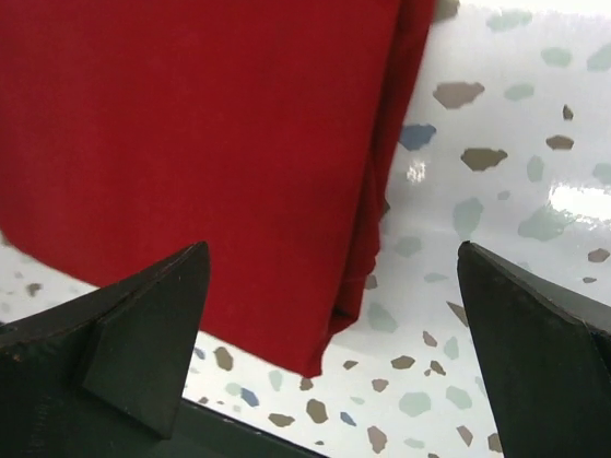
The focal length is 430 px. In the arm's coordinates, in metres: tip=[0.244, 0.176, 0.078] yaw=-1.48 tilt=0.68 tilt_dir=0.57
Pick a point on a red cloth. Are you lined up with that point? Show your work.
Red cloth: at (186, 89)
Going straight down, the gripper lands at: (376, 209)
Offset right in the image ≈ -0.097 m
Offset up in the image ≈ 0.054 m
Image right, in the arm's axes = (cos(yaw), sin(yaw)) = (cos(-1.48), sin(-1.48)) = (0.091, -0.996)
Image up, in the arm's axes = (-sin(yaw), cos(yaw)) = (0.996, 0.091)
Move = offset right × image right + offset up × image up = -0.097 × (0.091, -0.996) + 0.054 × (0.996, 0.091) = (0.045, 0.102) m
New position = tip + move = (0.244, 0.176) + (0.045, 0.102) = (0.289, 0.278) m
Length of the move = √(0.045² + 0.102²) = 0.111 m
Lined up (within 0.02 m)? 0.111 ≥ 0.02, so no
